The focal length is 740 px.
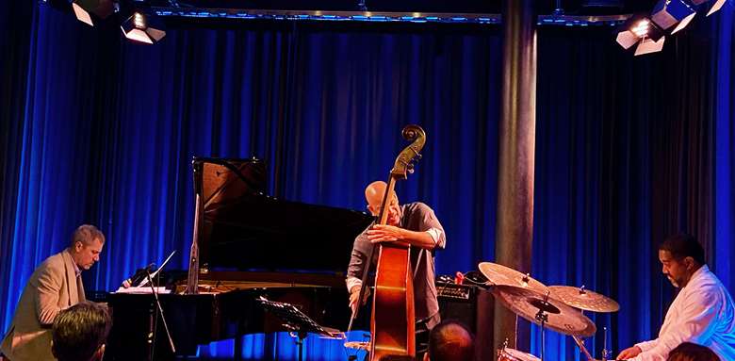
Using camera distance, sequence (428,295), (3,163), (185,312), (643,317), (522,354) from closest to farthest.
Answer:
(522,354), (428,295), (185,312), (3,163), (643,317)

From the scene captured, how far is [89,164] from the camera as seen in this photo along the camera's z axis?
8.25 meters

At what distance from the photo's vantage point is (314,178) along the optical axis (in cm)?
828

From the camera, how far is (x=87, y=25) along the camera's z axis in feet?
25.9

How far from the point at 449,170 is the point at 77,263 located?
4316mm

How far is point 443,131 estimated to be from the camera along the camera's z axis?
8281 mm

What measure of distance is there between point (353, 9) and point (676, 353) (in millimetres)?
6302

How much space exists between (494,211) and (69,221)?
4.49m

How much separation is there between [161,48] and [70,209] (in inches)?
82.0

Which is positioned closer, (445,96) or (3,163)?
(3,163)

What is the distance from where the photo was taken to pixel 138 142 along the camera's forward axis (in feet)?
27.4

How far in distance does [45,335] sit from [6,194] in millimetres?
2148

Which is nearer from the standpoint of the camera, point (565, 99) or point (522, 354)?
point (522, 354)

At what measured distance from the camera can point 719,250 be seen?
576 centimetres

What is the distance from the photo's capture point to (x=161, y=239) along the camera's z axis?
27.0ft

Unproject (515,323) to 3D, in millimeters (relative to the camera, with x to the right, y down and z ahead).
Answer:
(1269, 1224, 6367)

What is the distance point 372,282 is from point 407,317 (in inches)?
86.3

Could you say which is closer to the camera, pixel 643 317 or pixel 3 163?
pixel 3 163

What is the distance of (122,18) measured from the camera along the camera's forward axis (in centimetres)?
820

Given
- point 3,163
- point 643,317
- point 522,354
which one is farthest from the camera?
point 643,317

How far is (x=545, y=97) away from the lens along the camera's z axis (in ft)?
27.1

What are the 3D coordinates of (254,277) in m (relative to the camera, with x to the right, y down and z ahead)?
(-1.04, 0.89, 6.85)

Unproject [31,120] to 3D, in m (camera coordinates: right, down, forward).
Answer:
(-3.23, -0.58, 7.16)
